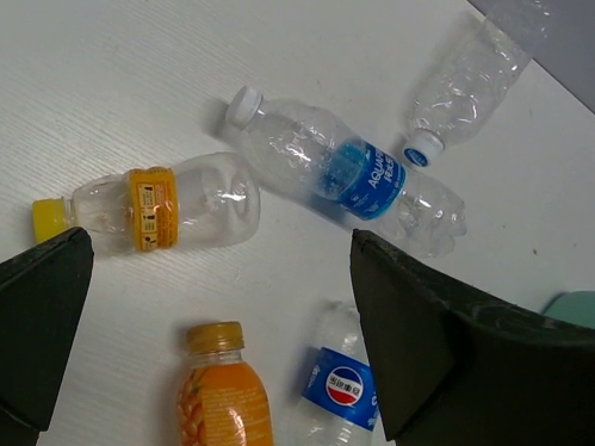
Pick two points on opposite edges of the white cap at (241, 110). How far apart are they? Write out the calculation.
Physical size ≈ 3.0 cm
Opposite edges: (232, 124), (255, 89)
Size in pixels = √((255 − 232)² + (124 − 89)²) = 42 px
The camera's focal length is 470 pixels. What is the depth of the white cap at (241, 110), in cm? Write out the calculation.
Distance = focal length × physical size ÷ size in pixels = 470 × 3.0 ÷ 42 = 33.6 cm
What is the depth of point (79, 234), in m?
0.141
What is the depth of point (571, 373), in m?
0.050
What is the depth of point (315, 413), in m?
0.345
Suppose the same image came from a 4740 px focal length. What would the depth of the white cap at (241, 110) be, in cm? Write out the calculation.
Distance = focal length × physical size ÷ size in pixels = 4740 × 3.0 ÷ 42 = 338.6 cm
